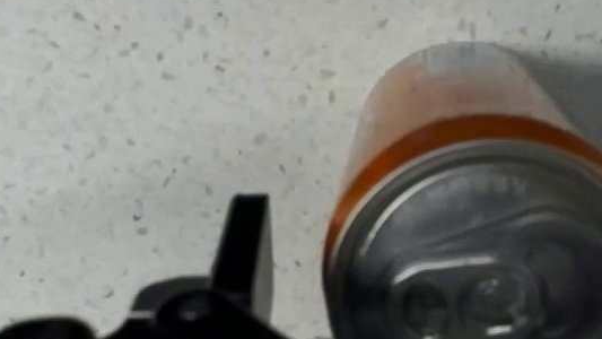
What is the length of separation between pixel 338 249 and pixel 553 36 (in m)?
0.114

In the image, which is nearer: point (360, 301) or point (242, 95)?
point (360, 301)

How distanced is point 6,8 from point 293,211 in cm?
9.9

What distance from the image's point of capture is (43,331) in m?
0.110

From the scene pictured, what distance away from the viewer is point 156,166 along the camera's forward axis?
24.2cm

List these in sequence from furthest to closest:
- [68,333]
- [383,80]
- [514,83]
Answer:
[383,80], [514,83], [68,333]

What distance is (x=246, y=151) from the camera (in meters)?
0.238

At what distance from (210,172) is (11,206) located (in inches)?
2.43

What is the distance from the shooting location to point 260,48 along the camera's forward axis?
9.01 inches

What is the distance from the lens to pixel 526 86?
163 millimetres

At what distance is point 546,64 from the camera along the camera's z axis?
0.220m

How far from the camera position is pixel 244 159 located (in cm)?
23.8

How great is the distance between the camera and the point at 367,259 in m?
0.132

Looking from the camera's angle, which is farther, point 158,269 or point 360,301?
point 158,269

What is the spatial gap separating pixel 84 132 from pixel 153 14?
0.041 metres

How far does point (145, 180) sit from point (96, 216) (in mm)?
19

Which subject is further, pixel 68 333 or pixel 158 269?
pixel 158 269

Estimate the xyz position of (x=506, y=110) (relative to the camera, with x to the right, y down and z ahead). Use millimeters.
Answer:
(34, -10, 136)

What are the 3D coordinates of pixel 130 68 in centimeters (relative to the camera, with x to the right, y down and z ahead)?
(-4.8, -2.9, 23.5)

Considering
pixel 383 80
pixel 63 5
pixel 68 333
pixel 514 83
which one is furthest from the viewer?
pixel 63 5

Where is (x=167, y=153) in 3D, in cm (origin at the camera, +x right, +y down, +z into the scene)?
(-3.8, -0.5, 24.1)

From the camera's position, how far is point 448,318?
0.428 feet
